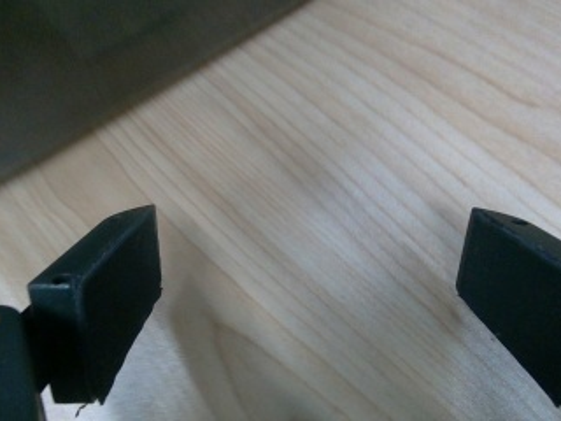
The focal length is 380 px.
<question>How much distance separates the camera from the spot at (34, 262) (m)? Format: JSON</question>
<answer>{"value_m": 0.114}</answer>
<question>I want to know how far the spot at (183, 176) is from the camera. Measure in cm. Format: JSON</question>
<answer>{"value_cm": 12.6}</answer>
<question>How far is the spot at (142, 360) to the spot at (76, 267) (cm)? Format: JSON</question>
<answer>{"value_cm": 4.9}</answer>
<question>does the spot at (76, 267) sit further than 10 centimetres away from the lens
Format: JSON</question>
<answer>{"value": false}</answer>
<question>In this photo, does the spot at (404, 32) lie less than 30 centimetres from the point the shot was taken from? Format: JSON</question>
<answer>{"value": true}</answer>
